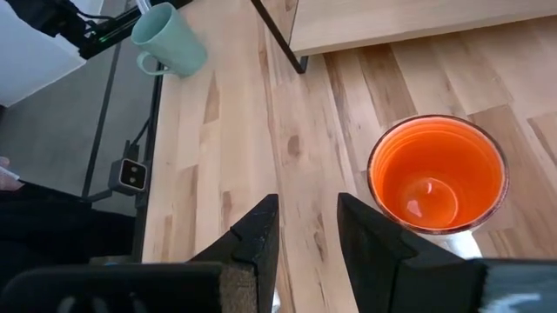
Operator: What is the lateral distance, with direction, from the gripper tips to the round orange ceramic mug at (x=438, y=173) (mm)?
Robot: About 131 mm right, I think.
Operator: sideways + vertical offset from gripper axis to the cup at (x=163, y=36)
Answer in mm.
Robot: Shift 202 mm left and 79 mm up.
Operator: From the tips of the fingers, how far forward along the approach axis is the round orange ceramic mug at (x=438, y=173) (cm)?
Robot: Around 14.2 cm to go.
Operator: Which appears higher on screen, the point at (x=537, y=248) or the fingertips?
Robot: In the image, the fingertips appear higher than the point at (x=537, y=248).
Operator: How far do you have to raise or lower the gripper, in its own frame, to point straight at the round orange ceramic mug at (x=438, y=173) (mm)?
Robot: The gripper should go 49 mm down.
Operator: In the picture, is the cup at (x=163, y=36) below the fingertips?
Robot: No.
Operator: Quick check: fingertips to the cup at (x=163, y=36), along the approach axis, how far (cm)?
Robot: It's 38.5 cm.
